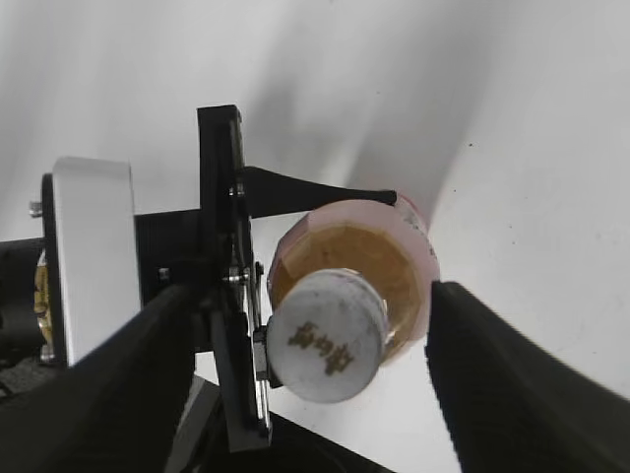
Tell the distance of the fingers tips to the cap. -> 0.3 in
